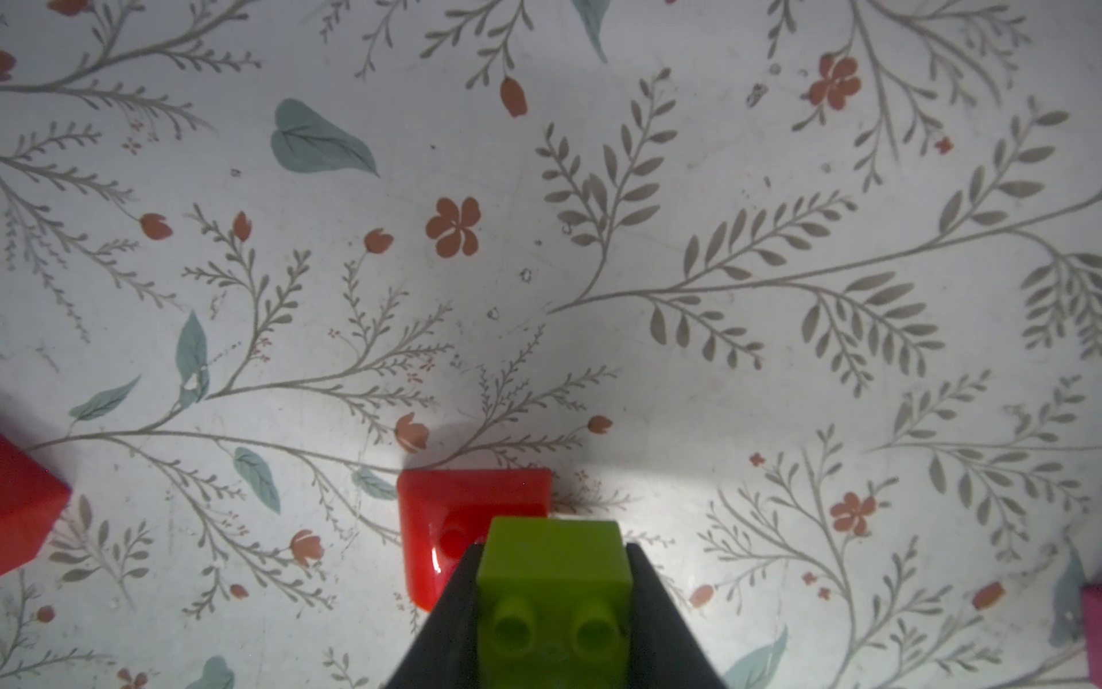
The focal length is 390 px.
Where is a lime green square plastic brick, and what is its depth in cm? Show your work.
Location: (553, 570)
Endpoints: (478, 602), (629, 602)
Span in the image = 629 - 478 = 151 px
True span: about 2.9 cm
Depth = focal length * true span / span in the image = 390 * 2.9 / 151 = 7.5 cm
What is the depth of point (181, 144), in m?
0.11
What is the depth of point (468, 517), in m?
0.11
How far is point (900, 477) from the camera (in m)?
0.11
